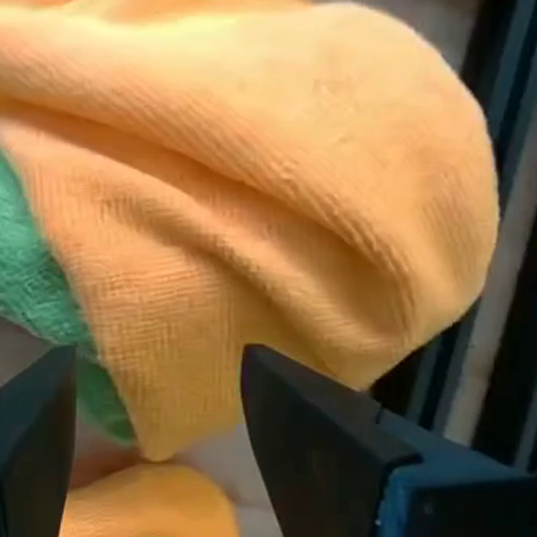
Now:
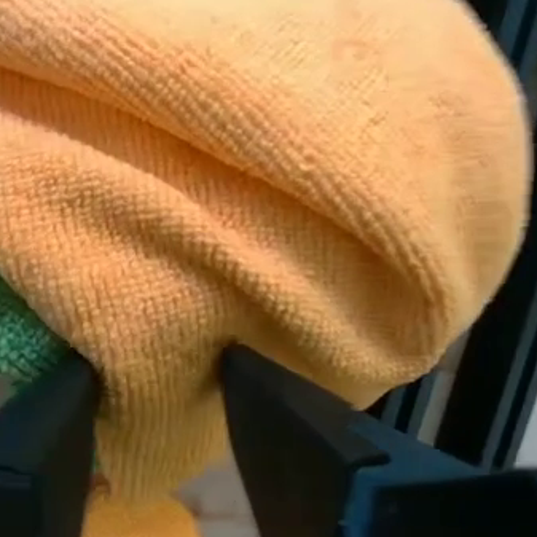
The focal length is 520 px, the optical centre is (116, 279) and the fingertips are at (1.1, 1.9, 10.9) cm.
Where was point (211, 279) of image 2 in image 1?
[214, 262]
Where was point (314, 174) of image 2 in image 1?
[292, 181]
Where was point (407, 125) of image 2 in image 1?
[372, 142]
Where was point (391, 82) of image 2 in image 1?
[360, 110]
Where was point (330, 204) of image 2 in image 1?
[306, 204]
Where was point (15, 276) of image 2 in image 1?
[63, 257]
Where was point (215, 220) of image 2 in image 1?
[219, 218]
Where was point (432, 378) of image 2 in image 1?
[456, 379]
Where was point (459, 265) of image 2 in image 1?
[425, 255]
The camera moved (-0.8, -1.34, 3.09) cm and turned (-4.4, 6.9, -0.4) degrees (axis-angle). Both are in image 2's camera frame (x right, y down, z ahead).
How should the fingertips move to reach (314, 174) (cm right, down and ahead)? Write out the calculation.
Match in image 1: (292, 181)
Lens distortion: small
With the camera's turn undone = (292, 181) rotated by (4.4, -6.9, 0.4) degrees = (228, 144)
Parallax in x = 228 - 314 = -86 px
Pixels from centre = 228 - 116 = 112 px
Depth = (focal length * move right - pixels from centre * move ahead) / parallax = (520 * (-0.8) - 112 * 3.09) / (-86) = (-416 - 346.08) / (-86) = -762.08 / (-86) = 8.9 cm
Right of the camera = (x - centre x) * depth / focal length = (314 - 116) * 8.9 / 520 = 3.4 cm
Down from the camera = (y - centre y) * depth / focal length = (174 - 279) * 8.9 / 520 = -1.8 cm
From the fingertips = (right, down, depth) - fingertips = (3.4, -1.8, 8.9) - (1.1, 1.9, 10.9) = (2.3, -3.7, -2.0) cm
Between the fingers? no
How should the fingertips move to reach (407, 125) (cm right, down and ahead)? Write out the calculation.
Match in image 1: (372, 142)
Lens distortion: small
With the camera's turn undone = (372, 142) rotated by (4.4, -6.9, 0.4) degrees = (304, 108)
Parallax in x = 304 - 407 = -103 px
Pixels from centre = 304 - 116 = 188 px
Depth = (focal length * move right - pixels from centre * move ahead) / parallax = (520 * (-0.8) - 188 * 3.09) / (-103) = (-416 - 580.92) / (-103) = -996.92 / (-103) = 9.7 cm
Right of the camera = (x - centre x) * depth / focal length = (407 - 116) * 9.7 / 520 = 5.4 cm
Down from the camera = (y - centre y) * depth / focal length = (125 - 279) * 9.7 / 520 = -2.9 cm
From the fingertips = (right, down, depth) - fingertips = (5.4, -2.9, 9.7) - (1.1, 1.9, 10.9) = (4.3, -4.8, -1.2) cm
Between the fingers? no
